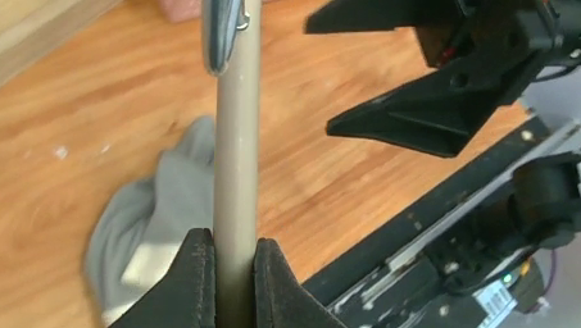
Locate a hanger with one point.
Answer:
[236, 121]

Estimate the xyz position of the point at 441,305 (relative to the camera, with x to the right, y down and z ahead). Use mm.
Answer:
(165, 156, 619)

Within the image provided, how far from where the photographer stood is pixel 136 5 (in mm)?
607

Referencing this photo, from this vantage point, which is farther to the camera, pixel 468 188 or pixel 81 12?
pixel 468 188

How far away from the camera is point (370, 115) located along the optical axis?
0.318 m

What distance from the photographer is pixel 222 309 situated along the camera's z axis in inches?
3.62

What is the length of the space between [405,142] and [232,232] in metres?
0.224

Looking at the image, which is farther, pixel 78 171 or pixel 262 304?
pixel 78 171

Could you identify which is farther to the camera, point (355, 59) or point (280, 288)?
point (355, 59)

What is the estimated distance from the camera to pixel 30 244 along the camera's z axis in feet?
1.484

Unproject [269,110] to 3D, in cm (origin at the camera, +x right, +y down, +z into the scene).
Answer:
(-2.5, -6.0, 63.0)

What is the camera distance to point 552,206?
22.51 inches

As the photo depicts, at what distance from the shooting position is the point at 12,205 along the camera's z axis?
1.504ft

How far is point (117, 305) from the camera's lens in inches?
17.40

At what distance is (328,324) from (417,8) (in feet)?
1.049

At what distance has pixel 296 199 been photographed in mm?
597

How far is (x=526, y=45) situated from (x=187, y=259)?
0.211 metres
